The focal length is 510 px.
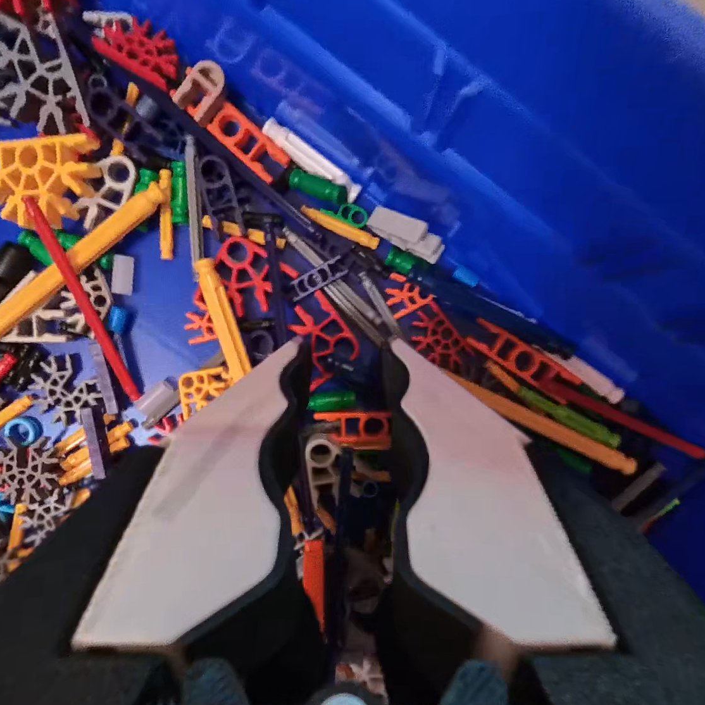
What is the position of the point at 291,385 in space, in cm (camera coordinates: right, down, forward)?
(-1.4, 0.8, 11.5)

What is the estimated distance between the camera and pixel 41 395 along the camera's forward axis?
16.3cm

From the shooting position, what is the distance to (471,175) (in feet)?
0.376

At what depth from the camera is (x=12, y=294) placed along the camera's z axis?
151 mm

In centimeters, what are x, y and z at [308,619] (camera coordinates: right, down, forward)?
(-1.3, 8.2, 14.7)

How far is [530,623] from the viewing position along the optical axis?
0.061 m

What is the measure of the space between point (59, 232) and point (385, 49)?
11.1 centimetres

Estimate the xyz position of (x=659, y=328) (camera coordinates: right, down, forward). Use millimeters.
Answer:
(71, -5, 118)

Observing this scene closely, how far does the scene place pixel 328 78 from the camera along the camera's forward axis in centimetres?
11.7

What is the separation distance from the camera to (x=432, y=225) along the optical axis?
149mm

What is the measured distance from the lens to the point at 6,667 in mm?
57

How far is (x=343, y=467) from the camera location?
151 mm

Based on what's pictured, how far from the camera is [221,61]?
14.5 cm

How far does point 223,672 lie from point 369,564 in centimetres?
10.8
